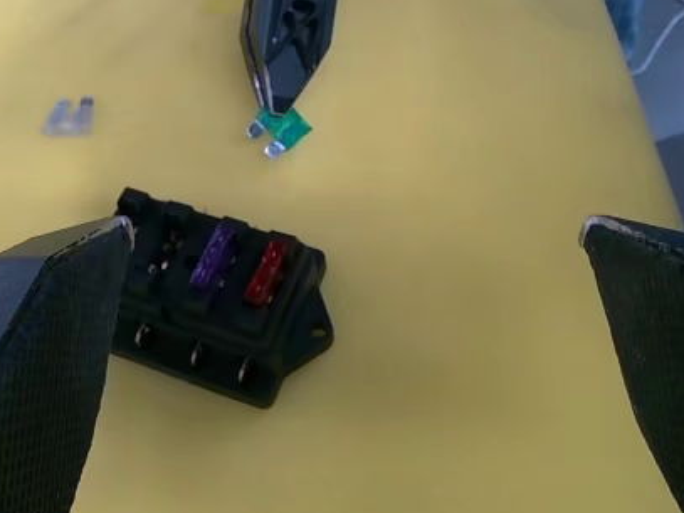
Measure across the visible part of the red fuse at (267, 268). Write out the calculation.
Real size ≈ 2.0 cm
Edges: (254, 305), (278, 240)
Size in the image = √((278 − 254)² + (305 − 240)²) = 69 px
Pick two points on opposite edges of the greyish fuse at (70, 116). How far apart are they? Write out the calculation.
Real size ≈ 1.8 cm
Edges: (49, 116), (93, 116)
Size in the image = 93 − 49 = 44 px
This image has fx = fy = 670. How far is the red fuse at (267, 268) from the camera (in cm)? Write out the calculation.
Distance from the camera = focal length × real size ÷ size in the image = 670 × 2.0 ÷ 69 = 19.4 cm
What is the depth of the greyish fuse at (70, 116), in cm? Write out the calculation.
Distance from the camera = focal length × real size ÷ size in the image = 670 × 1.8 ÷ 44 = 27.4 cm
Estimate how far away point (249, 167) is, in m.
0.24
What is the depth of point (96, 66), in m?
0.28
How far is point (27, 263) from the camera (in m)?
0.07
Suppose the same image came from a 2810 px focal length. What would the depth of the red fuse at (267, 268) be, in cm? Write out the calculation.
Distance from the camera = focal length × real size ÷ size in the image = 2810 × 2.0 ÷ 69 = 81.4 cm
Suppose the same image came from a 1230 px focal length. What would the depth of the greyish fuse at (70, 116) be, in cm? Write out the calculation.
Distance from the camera = focal length × real size ÷ size in the image = 1230 × 1.8 ÷ 44 = 50.3 cm
